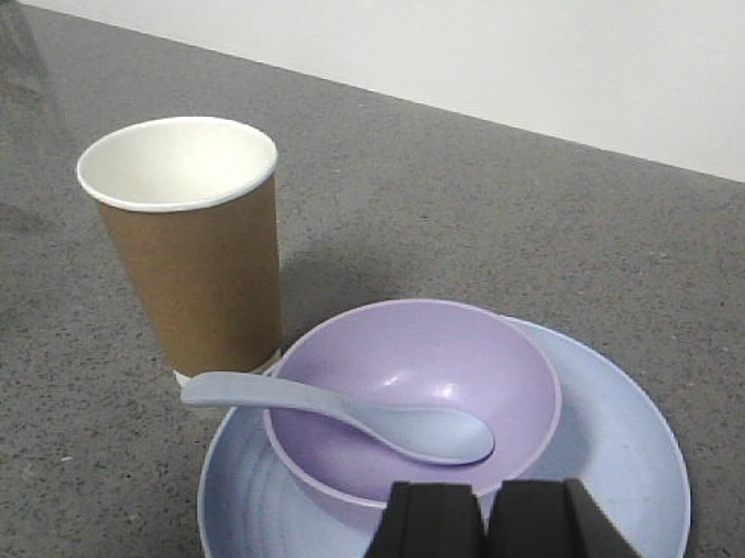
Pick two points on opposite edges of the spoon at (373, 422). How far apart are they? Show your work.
Physical span ~ 15.3 cm
Opposite edges: (181, 389), (493, 444)
Span in pixels = sqrt((493 - 181)**2 + (444 - 389)**2) = 317 px
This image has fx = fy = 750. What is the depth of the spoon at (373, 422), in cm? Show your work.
Depth = focal length * physical span / span in pixels = 750 * 15.3 / 317 = 36.2 cm
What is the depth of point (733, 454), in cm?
40.7
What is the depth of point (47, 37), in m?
0.811
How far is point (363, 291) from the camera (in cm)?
50.3
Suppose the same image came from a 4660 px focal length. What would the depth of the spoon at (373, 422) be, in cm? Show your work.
Depth = focal length * physical span / span in pixels = 4660 * 15.3 / 317 = 224.9 cm
